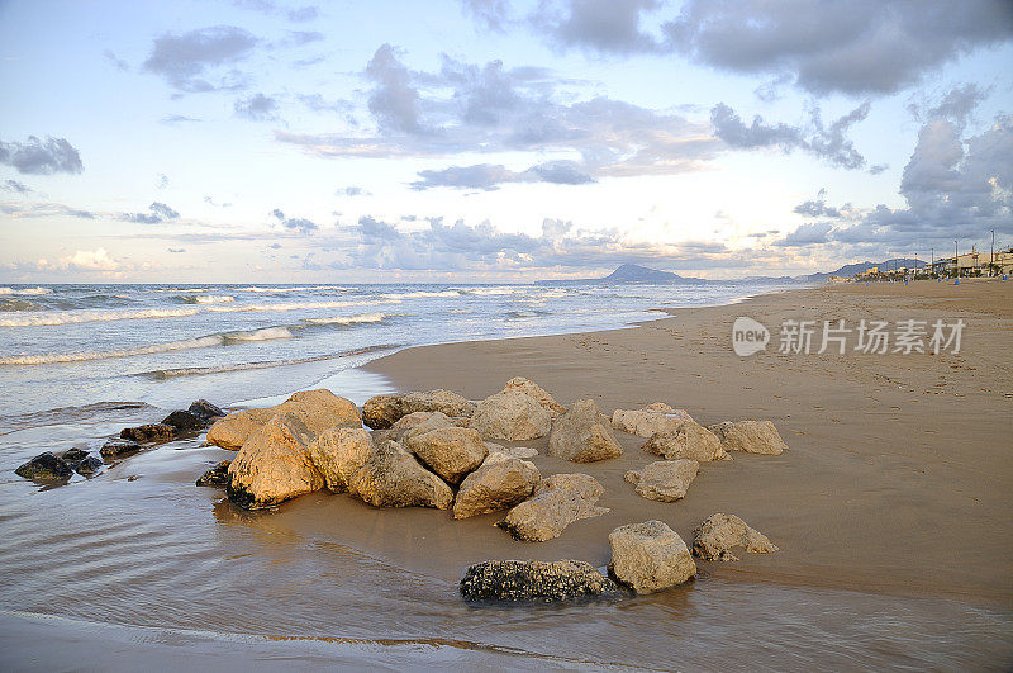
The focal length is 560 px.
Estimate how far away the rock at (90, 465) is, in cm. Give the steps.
Edge pixels: (78, 474), (101, 458)
True size ≈ 25.9 cm
Size in pixels = sqrt((101 - 78)^2 + (474 - 458)^2) = 28 px
Depth = focal length * true size / size in pixels = 560 * 25.9 / 28 = 518.0 cm
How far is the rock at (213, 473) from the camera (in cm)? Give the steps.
Edge pixels: (195, 485), (230, 462)
True size ≈ 35.9 cm
Size in pixels = sqrt((230 - 195)^2 + (485 - 462)^2) = 42 px
Depth = focal length * true size / size in pixels = 560 * 35.9 / 42 = 478.7 cm
